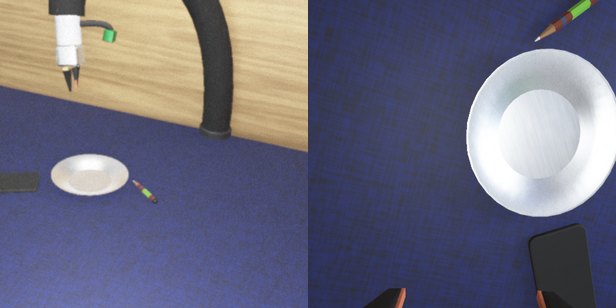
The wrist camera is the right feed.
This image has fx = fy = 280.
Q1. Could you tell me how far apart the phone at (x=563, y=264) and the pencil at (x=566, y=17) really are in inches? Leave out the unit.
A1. 10.4

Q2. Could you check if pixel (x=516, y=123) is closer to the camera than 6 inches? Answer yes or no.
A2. no

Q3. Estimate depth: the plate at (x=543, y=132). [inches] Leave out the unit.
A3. 11.5

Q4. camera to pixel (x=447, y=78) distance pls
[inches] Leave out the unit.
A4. 10.6

